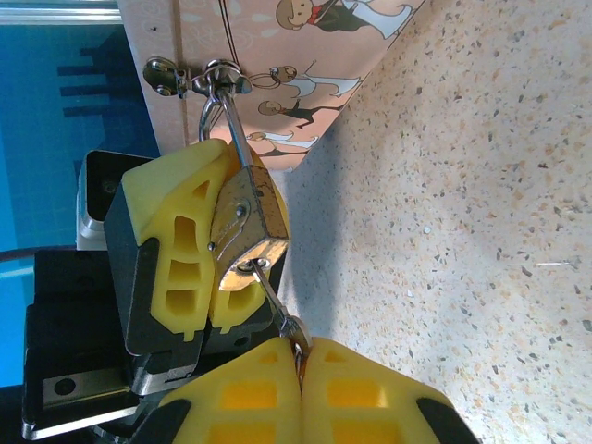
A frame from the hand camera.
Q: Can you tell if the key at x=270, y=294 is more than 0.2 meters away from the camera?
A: no
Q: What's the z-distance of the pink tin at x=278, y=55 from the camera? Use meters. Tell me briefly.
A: It's roughly 0.127 meters from the lens.
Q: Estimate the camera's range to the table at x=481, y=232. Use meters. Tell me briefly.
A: Depth: 0.138 meters.
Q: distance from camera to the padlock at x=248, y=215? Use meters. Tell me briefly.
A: The depth is 0.099 meters.
